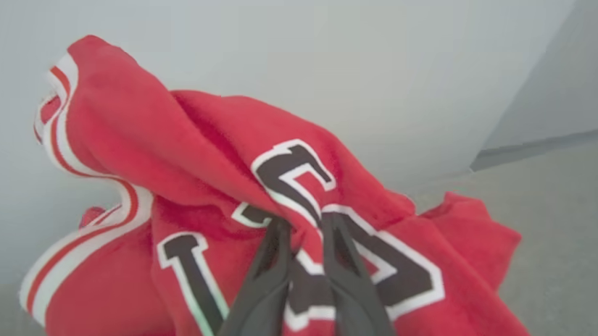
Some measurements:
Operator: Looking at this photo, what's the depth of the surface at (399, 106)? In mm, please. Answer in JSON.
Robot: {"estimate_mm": 497}
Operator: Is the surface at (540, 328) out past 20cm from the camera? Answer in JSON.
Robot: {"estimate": true}
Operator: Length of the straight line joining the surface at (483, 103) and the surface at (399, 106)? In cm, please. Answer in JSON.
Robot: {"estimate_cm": 16.0}
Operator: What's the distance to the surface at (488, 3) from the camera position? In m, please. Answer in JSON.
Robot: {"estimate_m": 0.409}
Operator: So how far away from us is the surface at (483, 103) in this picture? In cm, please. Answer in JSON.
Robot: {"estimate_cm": 55.1}
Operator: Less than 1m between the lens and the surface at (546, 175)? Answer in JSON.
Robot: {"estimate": true}
